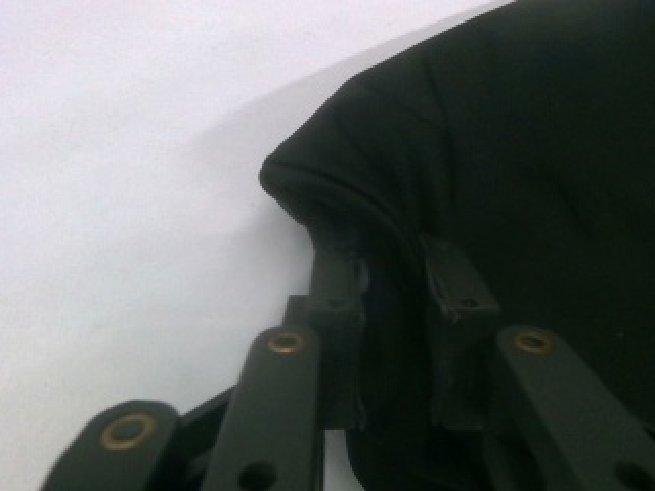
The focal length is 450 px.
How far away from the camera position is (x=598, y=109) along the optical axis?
0.109 meters

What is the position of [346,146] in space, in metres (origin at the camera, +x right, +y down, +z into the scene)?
(0.004, -0.021, 0.092)

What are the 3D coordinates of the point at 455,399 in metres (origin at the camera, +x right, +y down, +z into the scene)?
(0.022, 0.026, 0.074)

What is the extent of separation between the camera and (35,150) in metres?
0.106

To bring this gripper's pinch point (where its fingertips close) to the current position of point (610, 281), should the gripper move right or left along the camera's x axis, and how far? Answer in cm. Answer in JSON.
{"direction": "right", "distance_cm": 5.4}

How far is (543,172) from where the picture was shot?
10.3cm

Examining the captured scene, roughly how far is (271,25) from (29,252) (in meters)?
0.082

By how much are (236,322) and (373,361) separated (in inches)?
1.47

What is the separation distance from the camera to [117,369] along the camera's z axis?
10.3 centimetres

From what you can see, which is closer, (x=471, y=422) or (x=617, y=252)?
(x=471, y=422)

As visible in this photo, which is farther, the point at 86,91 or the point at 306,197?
the point at 86,91

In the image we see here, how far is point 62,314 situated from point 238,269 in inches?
1.59

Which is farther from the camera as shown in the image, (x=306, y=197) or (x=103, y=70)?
(x=103, y=70)

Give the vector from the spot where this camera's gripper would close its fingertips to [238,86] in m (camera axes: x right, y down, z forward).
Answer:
(-0.036, -0.049, 0.002)

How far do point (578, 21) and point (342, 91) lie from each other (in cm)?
6.6

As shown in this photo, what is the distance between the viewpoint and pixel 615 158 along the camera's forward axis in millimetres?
108

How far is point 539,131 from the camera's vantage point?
10.4cm

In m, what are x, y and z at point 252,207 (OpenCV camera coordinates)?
(-0.019, -0.009, 0.112)

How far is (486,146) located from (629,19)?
0.190ft

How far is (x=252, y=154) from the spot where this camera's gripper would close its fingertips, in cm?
4.5

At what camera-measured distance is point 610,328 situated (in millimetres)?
103

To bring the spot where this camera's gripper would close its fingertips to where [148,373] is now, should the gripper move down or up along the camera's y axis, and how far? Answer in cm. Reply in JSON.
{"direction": "down", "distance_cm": 2.2}

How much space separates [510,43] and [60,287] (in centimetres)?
12.0

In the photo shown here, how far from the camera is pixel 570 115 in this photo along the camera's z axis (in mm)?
107

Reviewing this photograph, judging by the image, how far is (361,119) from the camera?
0.308 feet
